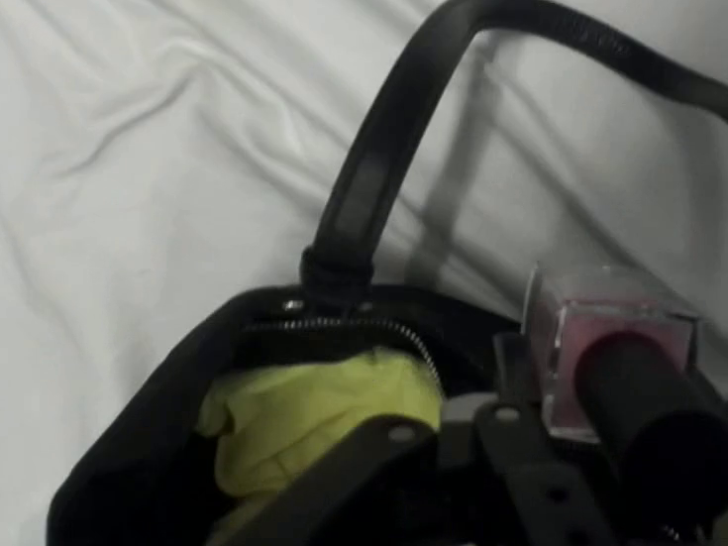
depth of the point at (x=137, y=347)
(Unit: centimetres) About 41.2 centimetres.
Distance of the point at (x=206, y=286) relative to the mauve-pink nail polish bottle @ (x=599, y=320)? (Unit: centimetres) 27.6 centimetres or so.
The point at (x=543, y=527) and the mauve-pink nail polish bottle @ (x=599, y=320): which is further from the camera? It would be the mauve-pink nail polish bottle @ (x=599, y=320).
Need to know the nearer one: the point at (x=514, y=110) or the point at (x=206, y=286). The point at (x=514, y=110), it seems.
Can you estimate how far the point at (x=505, y=127) is from the point at (x=44, y=246)? (Unit: centimetres) Around 25.4 centimetres, point to point.
